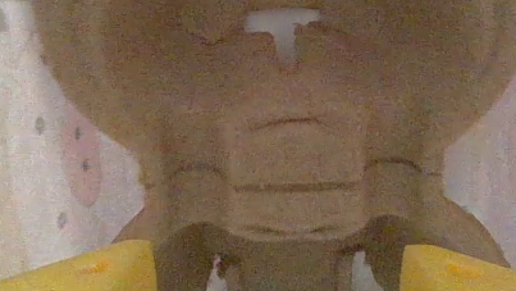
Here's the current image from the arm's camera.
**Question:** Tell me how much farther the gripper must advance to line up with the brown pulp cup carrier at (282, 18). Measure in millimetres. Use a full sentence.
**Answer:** The forward offset of the brown pulp cup carrier at (282, 18) from the gripper's fingertips along the approach axis is 67 millimetres.

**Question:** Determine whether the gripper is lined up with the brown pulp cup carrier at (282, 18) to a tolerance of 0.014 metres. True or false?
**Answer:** false

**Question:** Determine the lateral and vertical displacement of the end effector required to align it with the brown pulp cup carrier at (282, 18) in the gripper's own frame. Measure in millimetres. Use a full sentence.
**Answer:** The sideways and vertical offset from the gripper's axis to the brown pulp cup carrier at (282, 18) is 1 millimetre to the right and 26 millimetres up.

